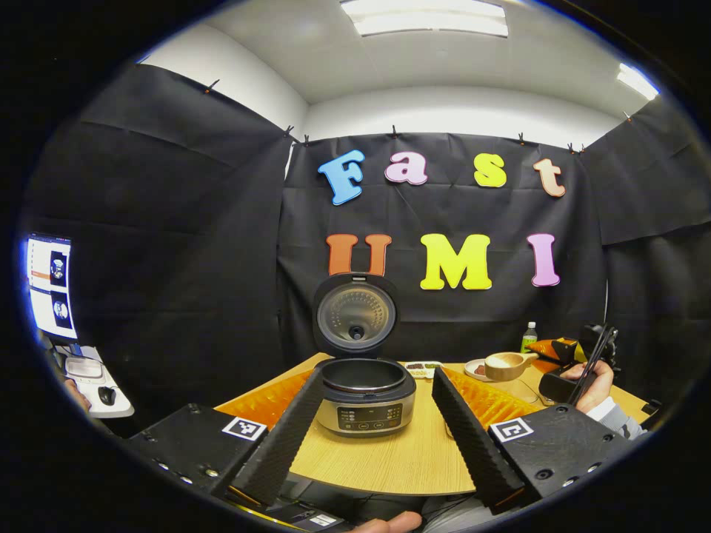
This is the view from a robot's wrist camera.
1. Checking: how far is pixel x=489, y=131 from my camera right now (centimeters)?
Approximately 121.7 centimeters.
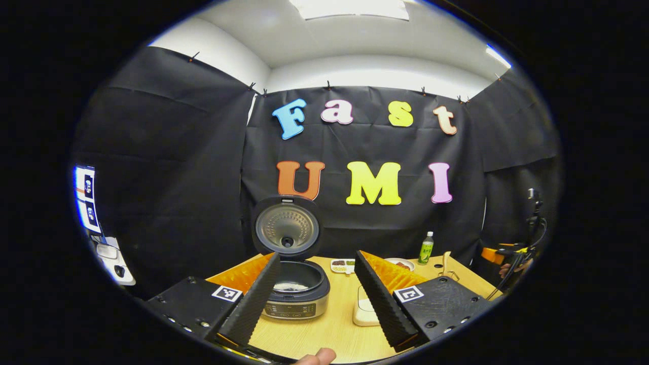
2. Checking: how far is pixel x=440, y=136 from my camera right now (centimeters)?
Approximately 89.7 centimeters.
